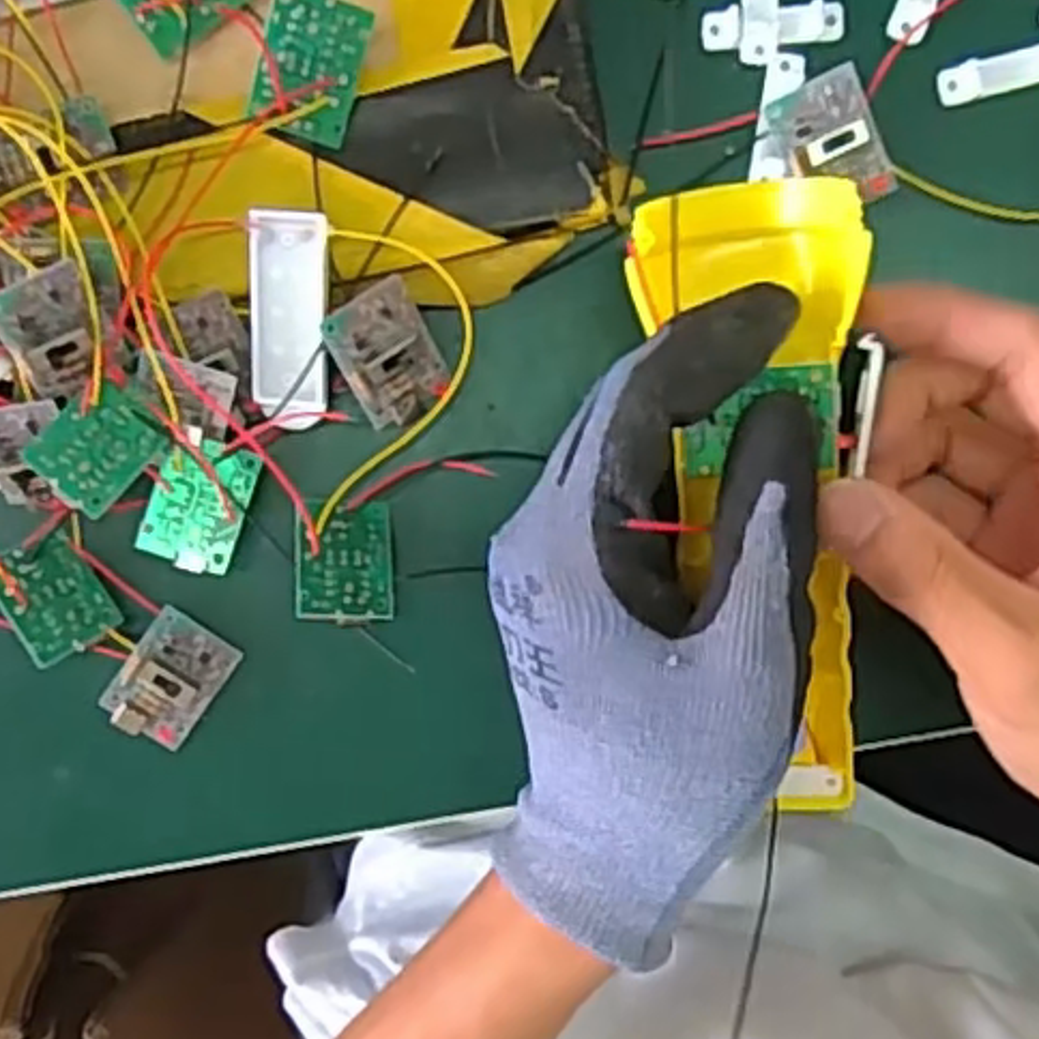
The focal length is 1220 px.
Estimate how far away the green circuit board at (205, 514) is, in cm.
33.6
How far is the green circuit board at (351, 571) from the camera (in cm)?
33.7
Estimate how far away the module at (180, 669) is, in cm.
35.1
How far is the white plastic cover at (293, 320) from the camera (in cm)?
32.7
